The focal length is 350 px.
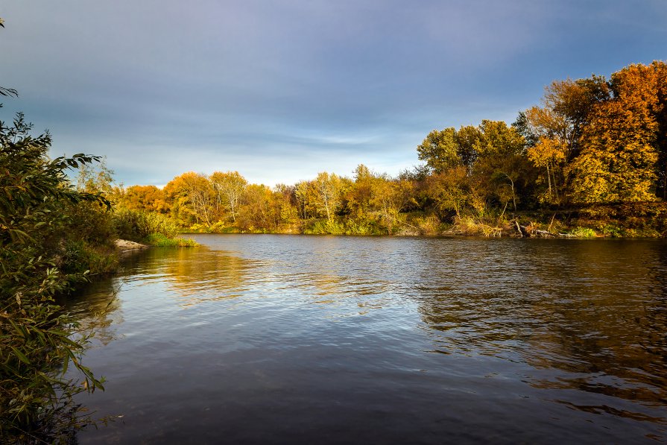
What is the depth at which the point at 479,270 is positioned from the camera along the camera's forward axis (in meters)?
24.3

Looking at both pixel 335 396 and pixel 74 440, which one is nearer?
pixel 74 440

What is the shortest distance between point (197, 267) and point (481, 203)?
181 feet

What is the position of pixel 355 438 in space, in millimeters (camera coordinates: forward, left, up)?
(6137, -389, -3756)

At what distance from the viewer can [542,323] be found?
40.8ft

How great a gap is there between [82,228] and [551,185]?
65.7 meters

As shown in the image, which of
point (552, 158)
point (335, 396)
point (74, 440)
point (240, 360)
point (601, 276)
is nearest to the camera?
point (74, 440)

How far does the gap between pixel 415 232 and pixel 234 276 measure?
173 ft

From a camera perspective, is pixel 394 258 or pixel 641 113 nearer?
pixel 394 258

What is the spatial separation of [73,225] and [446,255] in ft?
101

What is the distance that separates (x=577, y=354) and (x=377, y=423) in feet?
21.6

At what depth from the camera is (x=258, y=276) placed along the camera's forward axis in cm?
2447

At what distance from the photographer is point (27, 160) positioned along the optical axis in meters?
6.15

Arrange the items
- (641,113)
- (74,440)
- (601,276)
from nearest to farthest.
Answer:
(74,440) → (601,276) → (641,113)

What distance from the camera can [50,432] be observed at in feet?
20.3

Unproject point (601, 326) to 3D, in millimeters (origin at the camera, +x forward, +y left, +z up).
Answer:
(11867, -9018, -3507)

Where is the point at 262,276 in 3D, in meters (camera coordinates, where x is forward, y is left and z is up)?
(24.06, 4.83, -3.71)

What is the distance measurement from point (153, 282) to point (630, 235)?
60770mm

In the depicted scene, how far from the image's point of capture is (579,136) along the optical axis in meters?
60.1

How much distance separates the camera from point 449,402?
7.33m

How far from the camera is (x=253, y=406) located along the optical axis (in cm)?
726

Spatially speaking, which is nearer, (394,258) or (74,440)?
(74,440)

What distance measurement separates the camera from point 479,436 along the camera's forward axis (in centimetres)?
619
